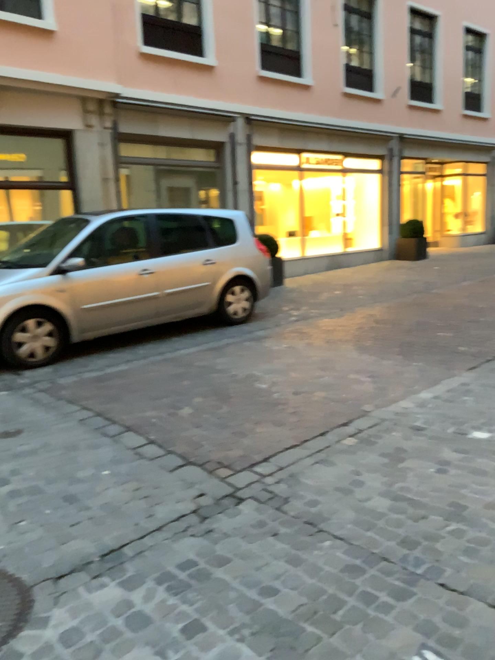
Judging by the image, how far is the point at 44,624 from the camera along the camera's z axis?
199 centimetres

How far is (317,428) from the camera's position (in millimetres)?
3699

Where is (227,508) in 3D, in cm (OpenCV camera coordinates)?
(-10, 92, 273)

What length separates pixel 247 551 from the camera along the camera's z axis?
2330 mm

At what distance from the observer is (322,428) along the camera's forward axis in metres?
3.69

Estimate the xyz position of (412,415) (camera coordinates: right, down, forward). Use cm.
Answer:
(115, 64, 382)

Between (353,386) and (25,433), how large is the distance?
2.49m

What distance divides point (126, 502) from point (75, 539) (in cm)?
35

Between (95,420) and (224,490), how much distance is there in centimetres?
145

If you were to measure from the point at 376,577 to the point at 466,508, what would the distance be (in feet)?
2.26

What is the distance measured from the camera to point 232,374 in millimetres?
4902

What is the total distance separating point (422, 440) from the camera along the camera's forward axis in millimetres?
3363

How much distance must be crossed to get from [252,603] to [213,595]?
16 cm

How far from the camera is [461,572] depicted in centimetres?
209

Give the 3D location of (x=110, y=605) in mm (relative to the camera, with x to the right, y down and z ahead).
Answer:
(-504, 1054, 2053)

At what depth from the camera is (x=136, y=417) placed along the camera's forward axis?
13.1 feet

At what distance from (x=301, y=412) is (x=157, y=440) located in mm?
1063

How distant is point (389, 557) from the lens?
222cm
